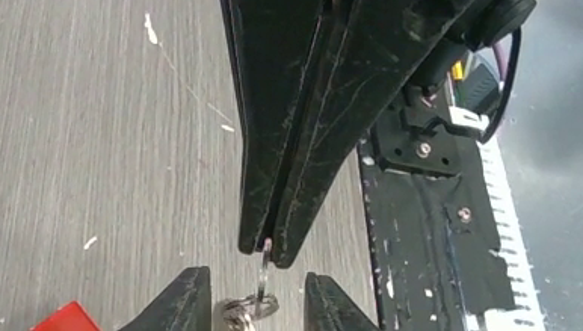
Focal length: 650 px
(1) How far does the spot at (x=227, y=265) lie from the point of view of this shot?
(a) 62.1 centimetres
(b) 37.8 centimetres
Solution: b
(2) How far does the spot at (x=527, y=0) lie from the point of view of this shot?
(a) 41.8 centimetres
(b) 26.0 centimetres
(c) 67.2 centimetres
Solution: a
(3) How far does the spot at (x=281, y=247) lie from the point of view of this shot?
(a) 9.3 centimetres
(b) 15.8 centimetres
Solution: b
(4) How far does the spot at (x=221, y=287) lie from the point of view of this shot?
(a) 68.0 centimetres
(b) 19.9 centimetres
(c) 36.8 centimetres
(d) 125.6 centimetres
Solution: c
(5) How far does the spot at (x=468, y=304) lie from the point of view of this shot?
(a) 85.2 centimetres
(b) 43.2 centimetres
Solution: b
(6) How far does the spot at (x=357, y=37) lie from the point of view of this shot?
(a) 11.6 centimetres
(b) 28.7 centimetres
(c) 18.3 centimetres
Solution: a
